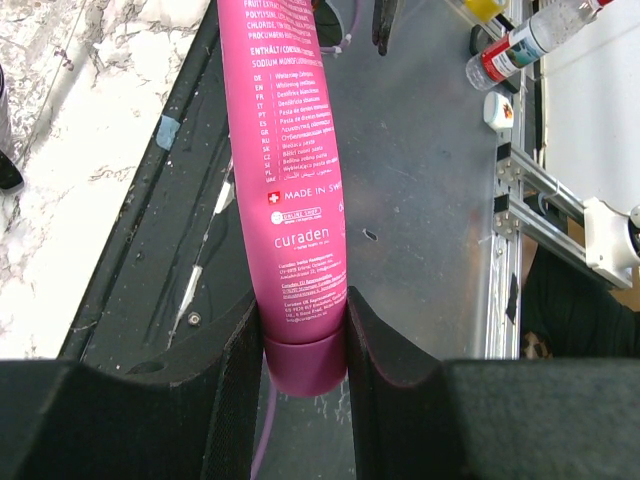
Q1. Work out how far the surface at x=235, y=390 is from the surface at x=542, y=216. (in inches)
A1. 31.8

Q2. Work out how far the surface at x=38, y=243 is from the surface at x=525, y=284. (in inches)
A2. 29.1

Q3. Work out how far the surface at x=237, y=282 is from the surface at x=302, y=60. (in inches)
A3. 12.5

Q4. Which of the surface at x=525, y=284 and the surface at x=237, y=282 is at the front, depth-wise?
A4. surface at x=237, y=282

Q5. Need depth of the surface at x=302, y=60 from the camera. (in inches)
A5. 4.0

